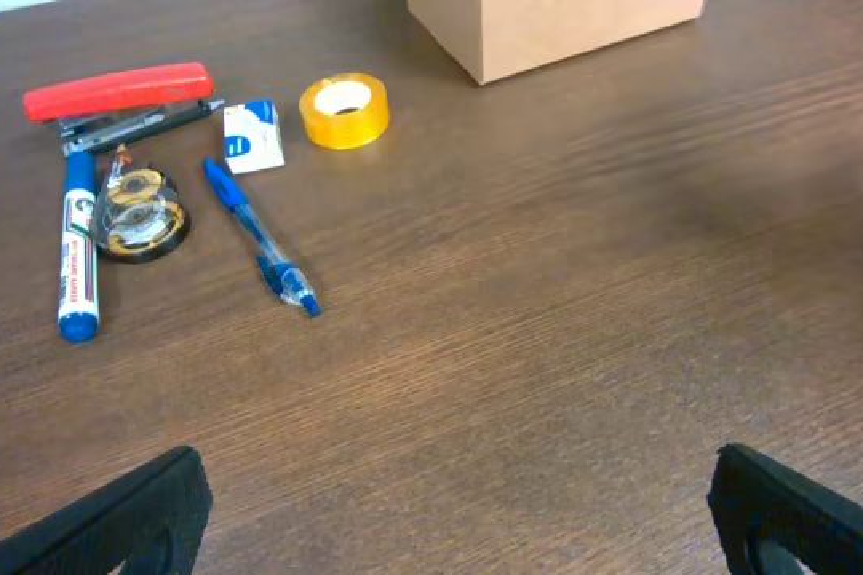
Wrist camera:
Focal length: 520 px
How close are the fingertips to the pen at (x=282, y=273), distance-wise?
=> I estimate 188 mm.
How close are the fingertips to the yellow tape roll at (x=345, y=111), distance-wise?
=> I estimate 276 mm.
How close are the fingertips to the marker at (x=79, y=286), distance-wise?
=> I estimate 241 mm.
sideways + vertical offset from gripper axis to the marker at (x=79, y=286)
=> Go 185 mm left and 35 mm down.
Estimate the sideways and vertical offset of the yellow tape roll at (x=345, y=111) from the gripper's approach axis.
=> Go 74 mm left and 30 mm up.
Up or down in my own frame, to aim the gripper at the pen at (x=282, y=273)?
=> It's down in the gripper's frame.
